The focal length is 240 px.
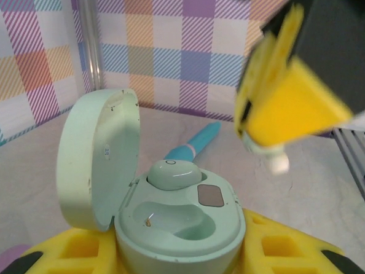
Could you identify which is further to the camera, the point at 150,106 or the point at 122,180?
the point at 150,106

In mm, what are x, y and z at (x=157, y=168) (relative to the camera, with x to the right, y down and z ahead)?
(-9, 11, 87)

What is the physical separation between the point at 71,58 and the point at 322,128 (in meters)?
0.761

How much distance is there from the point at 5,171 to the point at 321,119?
516mm

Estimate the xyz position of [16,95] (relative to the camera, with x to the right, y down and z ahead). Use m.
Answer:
(-0.394, -0.097, 0.559)

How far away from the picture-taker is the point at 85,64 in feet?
2.525

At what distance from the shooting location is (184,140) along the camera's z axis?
0.563 meters

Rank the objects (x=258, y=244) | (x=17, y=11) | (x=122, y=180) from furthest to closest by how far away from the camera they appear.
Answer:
(x=17, y=11) → (x=122, y=180) → (x=258, y=244)

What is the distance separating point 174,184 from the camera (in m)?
0.086

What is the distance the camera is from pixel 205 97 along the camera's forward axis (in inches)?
28.94

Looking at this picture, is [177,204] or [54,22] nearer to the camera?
[177,204]

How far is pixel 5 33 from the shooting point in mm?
512

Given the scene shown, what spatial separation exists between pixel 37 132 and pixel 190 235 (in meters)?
0.614

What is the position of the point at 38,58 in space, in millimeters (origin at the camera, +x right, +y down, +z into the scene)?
(-366, -201, 602)

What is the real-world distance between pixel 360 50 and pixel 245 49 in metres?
0.589

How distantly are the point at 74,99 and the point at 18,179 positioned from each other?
386mm

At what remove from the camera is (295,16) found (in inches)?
4.21

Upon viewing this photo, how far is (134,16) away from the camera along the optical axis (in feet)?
2.268

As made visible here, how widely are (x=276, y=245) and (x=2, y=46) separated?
65.0cm

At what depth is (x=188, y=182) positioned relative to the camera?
8.8 centimetres

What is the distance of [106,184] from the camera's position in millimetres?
72

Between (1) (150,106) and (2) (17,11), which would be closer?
(2) (17,11)

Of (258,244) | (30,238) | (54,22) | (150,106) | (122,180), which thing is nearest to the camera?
(258,244)
